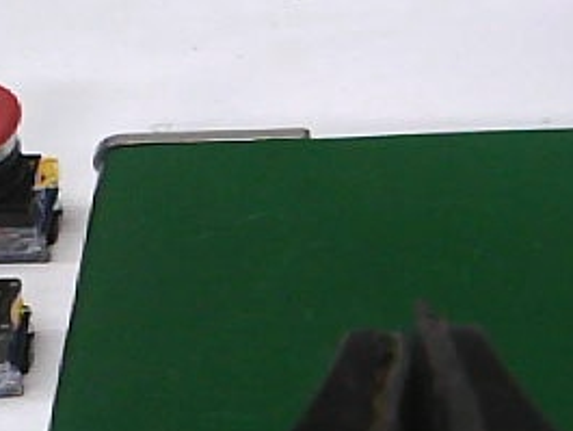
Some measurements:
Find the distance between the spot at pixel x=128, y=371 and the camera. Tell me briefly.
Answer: Around 34.4 centimeters.
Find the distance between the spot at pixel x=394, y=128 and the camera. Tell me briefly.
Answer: Around 49.3 centimeters.
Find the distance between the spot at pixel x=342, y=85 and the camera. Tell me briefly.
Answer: Around 51.3 centimeters.
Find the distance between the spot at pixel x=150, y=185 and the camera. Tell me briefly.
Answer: Around 39.1 centimeters.
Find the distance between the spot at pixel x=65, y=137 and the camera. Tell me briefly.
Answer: Around 50.5 centimeters.
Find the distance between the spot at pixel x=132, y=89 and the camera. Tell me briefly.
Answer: Around 52.1 centimeters.
